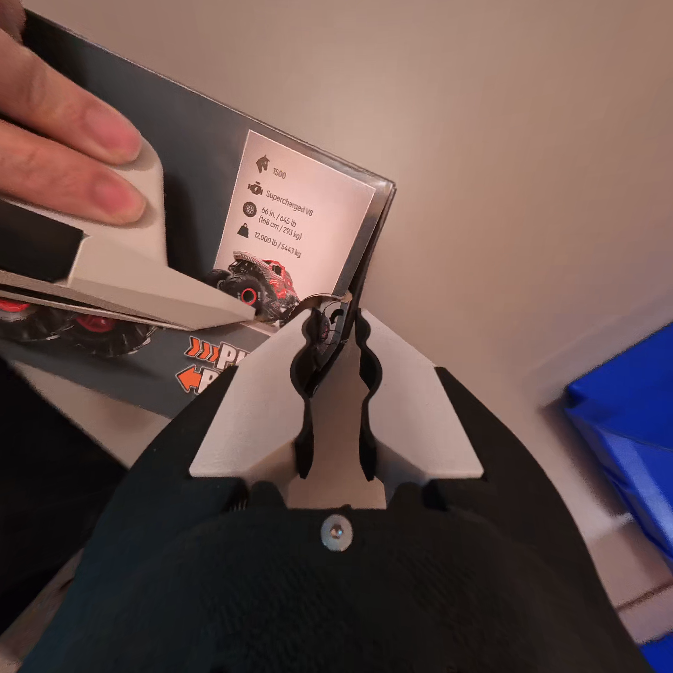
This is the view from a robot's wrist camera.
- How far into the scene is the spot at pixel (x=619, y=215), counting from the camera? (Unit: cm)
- The camera is 19.3 cm from the spot at pixel (x=619, y=215).
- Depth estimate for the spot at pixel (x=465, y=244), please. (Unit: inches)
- I'd estimate 7.9 in.
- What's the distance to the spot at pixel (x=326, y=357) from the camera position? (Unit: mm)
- About 135 mm.
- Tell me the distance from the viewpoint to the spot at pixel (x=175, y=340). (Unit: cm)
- It's about 13.3 cm away.
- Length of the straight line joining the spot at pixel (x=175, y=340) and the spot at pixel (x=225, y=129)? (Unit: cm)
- They're about 9.2 cm apart.
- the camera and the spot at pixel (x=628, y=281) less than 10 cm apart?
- no
